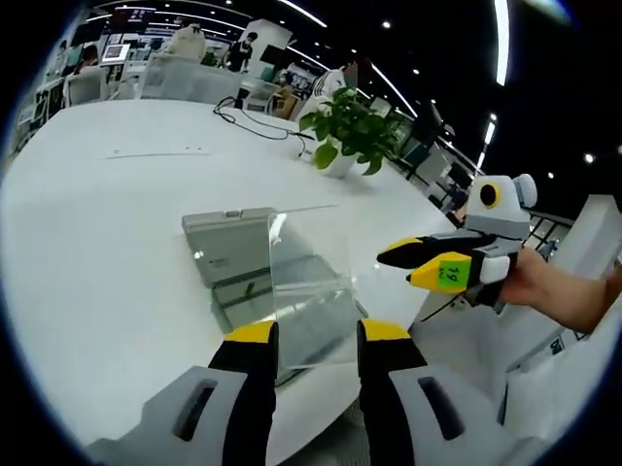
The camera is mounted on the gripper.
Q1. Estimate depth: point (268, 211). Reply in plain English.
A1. From where the picture was taken, point (268, 211) is about 13.2 in away.

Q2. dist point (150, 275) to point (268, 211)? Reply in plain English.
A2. The Euclidean distance from point (150, 275) to point (268, 211) measures 8.4 in.

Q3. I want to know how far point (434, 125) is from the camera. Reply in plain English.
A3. The distance from the camera to point (434, 125) is 62.9 in.

